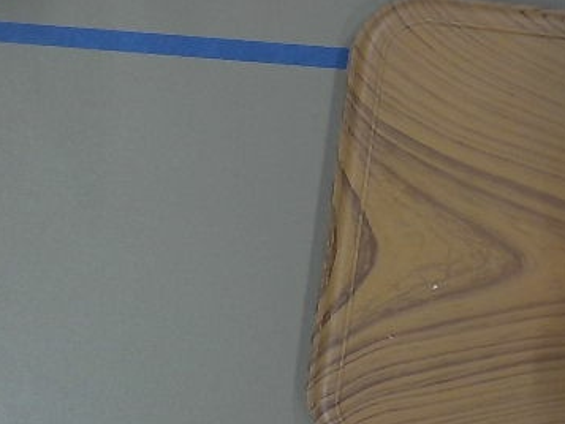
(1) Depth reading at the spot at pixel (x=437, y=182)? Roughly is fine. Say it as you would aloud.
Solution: Thirty-four centimetres.
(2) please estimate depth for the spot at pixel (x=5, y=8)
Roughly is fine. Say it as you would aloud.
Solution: Thirty-five centimetres.
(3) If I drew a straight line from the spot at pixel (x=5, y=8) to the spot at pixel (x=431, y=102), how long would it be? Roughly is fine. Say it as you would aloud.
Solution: Twenty-one centimetres.
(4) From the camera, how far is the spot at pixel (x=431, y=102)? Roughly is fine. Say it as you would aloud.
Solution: Thirty-three centimetres.
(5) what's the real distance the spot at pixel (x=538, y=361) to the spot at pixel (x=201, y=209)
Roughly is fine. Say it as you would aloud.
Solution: Seventeen centimetres.
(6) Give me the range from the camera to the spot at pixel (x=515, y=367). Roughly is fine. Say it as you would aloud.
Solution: Thirty-four centimetres.
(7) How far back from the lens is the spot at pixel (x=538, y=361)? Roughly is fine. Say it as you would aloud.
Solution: Thirty-four centimetres.
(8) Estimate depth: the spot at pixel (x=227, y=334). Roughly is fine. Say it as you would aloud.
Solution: Thirty-five centimetres.
